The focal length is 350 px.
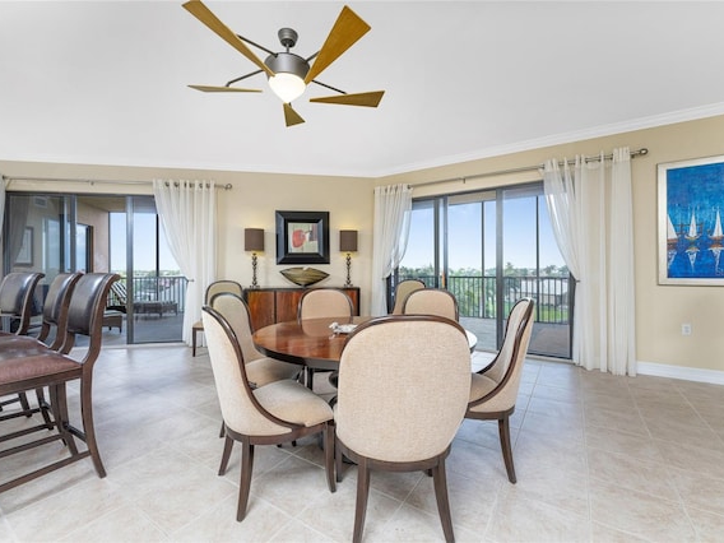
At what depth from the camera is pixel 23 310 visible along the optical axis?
7.95 ft

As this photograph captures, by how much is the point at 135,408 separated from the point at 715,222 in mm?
5278

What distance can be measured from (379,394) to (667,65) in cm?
329

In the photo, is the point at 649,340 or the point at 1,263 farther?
the point at 1,263

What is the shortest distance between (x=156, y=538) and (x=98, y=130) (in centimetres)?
395

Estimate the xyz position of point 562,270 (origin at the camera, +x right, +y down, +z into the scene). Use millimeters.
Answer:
(2343, -9, 4135)

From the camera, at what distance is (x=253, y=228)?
4.84 metres

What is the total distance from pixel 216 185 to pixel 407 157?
266 centimetres

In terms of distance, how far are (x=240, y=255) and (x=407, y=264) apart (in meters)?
2.44

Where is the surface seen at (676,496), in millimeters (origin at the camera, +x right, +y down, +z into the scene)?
(1495, 1072, 1699)

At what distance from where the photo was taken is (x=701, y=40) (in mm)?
2391

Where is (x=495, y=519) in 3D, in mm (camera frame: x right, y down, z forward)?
(582, 1087, 1542)

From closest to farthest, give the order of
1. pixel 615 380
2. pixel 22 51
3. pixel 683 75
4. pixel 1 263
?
1. pixel 22 51
2. pixel 683 75
3. pixel 615 380
4. pixel 1 263

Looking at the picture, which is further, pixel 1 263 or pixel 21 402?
pixel 1 263

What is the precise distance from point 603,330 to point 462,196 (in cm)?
225

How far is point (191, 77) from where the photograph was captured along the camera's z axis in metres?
2.70

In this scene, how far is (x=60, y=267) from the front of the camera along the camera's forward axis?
4.49m

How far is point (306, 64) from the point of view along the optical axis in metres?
1.90

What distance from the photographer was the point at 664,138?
3483mm

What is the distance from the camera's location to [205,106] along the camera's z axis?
126 inches

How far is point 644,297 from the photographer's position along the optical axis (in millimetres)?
3606

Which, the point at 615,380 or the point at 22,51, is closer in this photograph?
the point at 22,51

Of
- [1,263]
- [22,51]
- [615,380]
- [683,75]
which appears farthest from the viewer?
[1,263]
